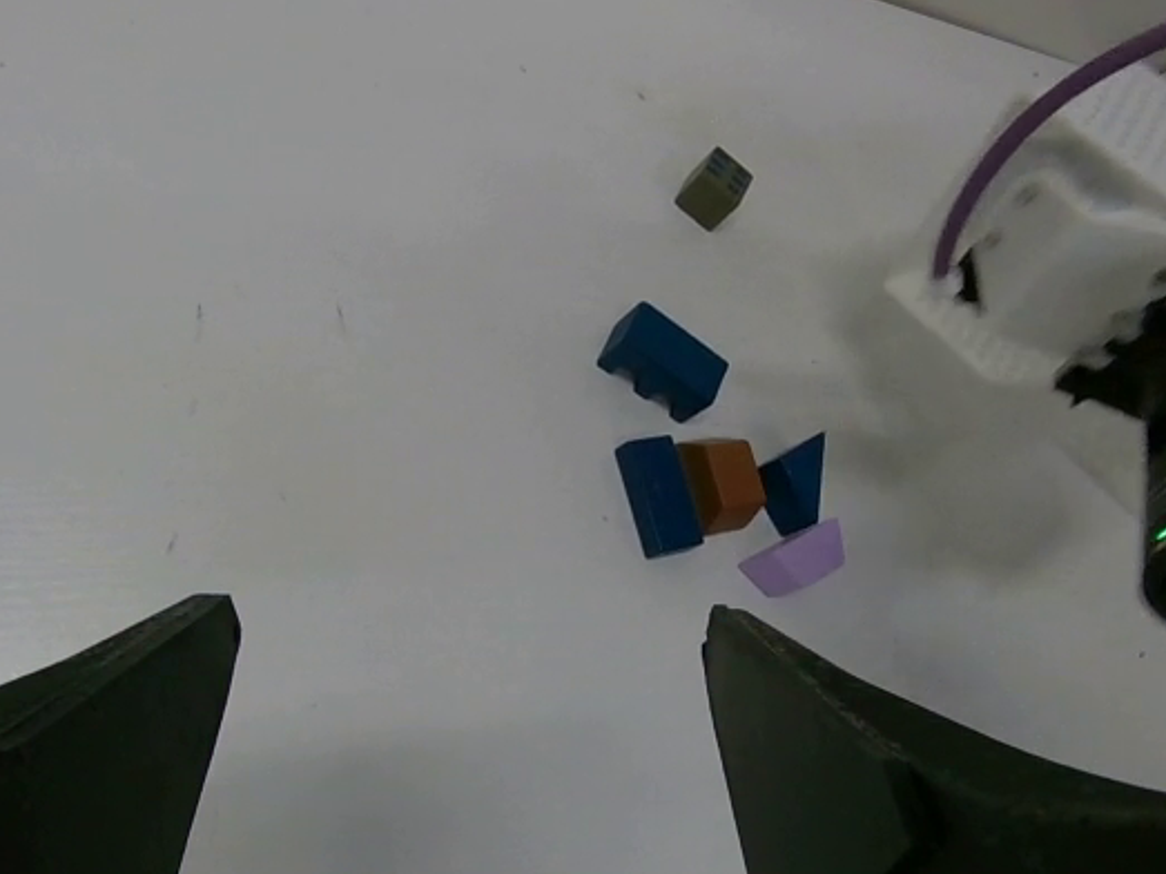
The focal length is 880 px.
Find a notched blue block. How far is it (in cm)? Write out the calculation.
Position in the image: (794, 476)
Edge pixels: (763, 484), (821, 484)
Span in pixels = 821 - 763 = 58 px
Real span ≈ 3.0 cm
Depth = focal length × real span / span in pixels = 880 × 3.0 / 58 = 45.5 cm
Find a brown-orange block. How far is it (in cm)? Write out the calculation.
Position in the image: (718, 469)
Edge pixels: (712, 439), (738, 526)
Span in pixels = √((738 - 712)² + (526 - 439)²) = 91 px
Real span ≈ 4.8 cm
Depth = focal length × real span / span in pixels = 880 × 4.8 / 91 = 46.4 cm
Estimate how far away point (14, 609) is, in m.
0.323
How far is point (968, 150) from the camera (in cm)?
67.1
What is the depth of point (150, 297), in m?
0.376
